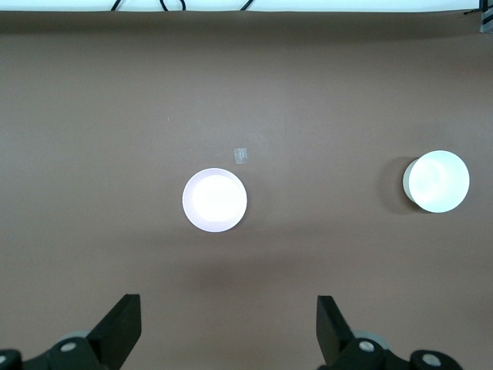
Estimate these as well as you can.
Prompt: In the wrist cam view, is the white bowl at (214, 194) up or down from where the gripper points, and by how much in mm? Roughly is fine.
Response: Up 12 mm.

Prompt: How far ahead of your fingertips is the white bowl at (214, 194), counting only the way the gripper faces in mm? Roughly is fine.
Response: About 436 mm.

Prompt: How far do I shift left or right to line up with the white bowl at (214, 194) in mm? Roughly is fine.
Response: Left 59 mm.

